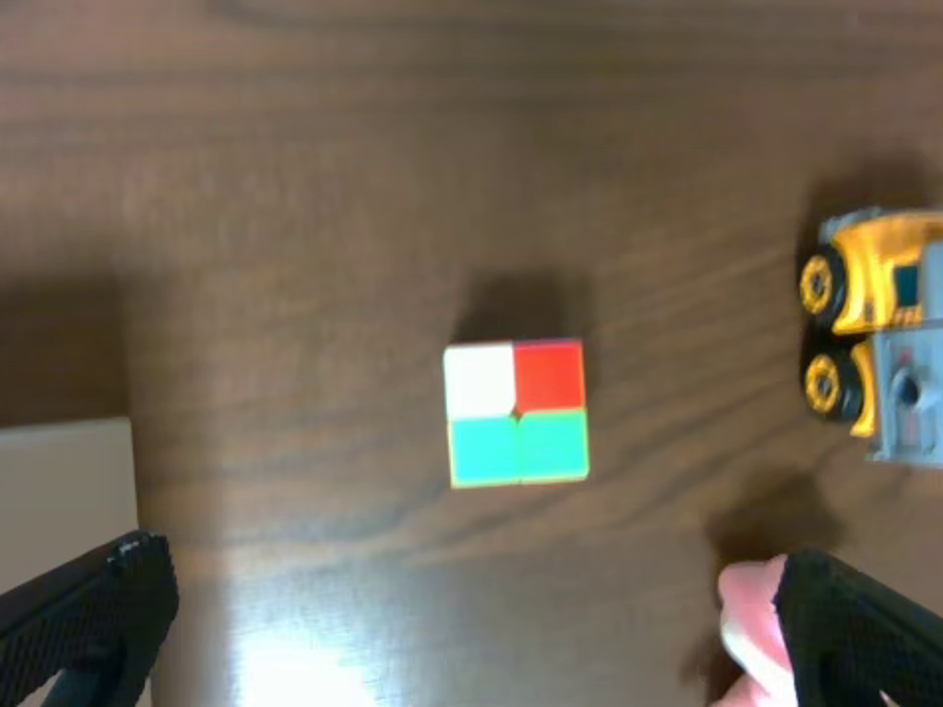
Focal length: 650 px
Q1. how far is the multicoloured cube at (513, 380) away from the gripper tips
Answer in cm. Just the number.
A1. 14.2

Q2. to reach the toy at (938, 388) do the jaws go right?
A2. yes

Q3. In gripper-forward terms, how far away is the toy at (938, 388) from the tips, in cm? Just the number.
A3. 12.7

